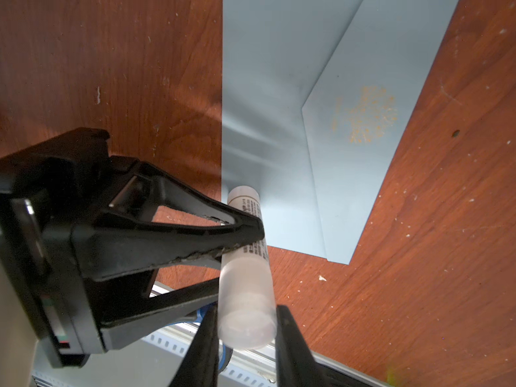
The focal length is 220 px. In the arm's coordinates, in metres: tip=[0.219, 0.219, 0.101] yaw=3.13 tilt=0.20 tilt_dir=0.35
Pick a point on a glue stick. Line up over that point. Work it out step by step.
Glue stick: at (247, 319)
Going straight down, the gripper lands at: (244, 319)
Gap right in the picture ≈ 0.003 m
Gap up in the picture ≈ 0.009 m
Picture right, in the arm's axes = (cos(yaw), sin(yaw)) = (cos(3.13), sin(3.13)) = (-1.000, 0.012)
Picture up, in the arm's axes = (-sin(yaw), cos(yaw)) = (-0.012, -1.000)
Move = gap right · picture right + gap up · picture up = 0.003 · (-1.000, 0.012) + 0.009 · (-0.012, -1.000) = (-0.003, -0.009) m
New position = tip + move = (0.219, 0.219) + (-0.003, -0.009) = (0.216, 0.210) m
Distance to move = √((-0.003)² + (-0.009)²) = 0.009 m
Lined up already (within 0.02 m)? 0.009 < 0.02, so yes
